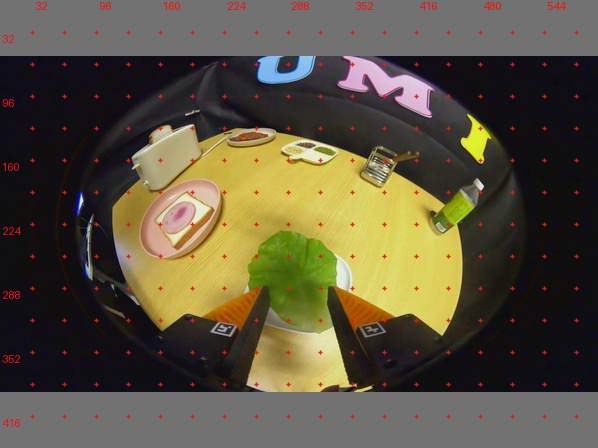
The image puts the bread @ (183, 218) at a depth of 21.3 cm.
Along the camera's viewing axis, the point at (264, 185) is 33.3 cm out.
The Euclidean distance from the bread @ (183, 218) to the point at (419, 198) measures 61.3 cm.
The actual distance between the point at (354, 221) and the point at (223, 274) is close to 25.9 cm.
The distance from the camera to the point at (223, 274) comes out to 20.6 cm.
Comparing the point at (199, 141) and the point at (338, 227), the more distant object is the point at (199, 141).
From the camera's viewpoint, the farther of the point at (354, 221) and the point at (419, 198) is the point at (419, 198).
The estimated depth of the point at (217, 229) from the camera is 25.4 cm.
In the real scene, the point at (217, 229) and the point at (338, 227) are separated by 22.7 cm, point to point.
